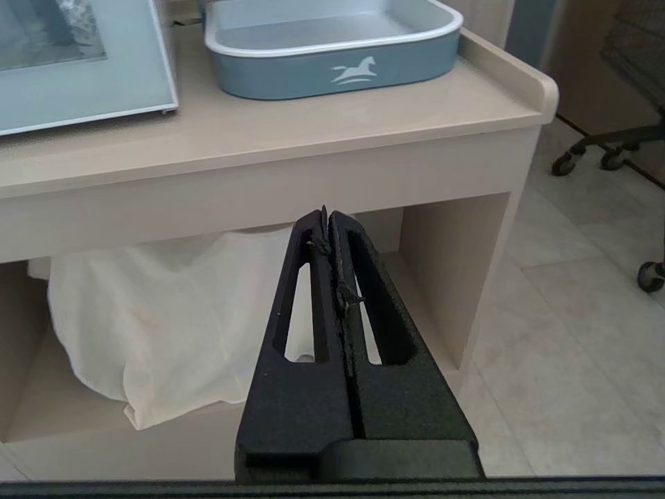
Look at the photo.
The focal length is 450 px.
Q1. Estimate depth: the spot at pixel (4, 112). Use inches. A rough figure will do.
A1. Approximately 18 in.

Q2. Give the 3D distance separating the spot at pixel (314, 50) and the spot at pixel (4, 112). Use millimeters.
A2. Approximately 357 mm.

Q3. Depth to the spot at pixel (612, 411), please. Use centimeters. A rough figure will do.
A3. Approximately 121 cm.

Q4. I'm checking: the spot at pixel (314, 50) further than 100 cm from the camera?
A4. No.

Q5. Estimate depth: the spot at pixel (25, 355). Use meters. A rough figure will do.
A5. Approximately 0.81 m.

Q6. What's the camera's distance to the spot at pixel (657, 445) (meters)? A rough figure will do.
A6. Approximately 1.15 m.

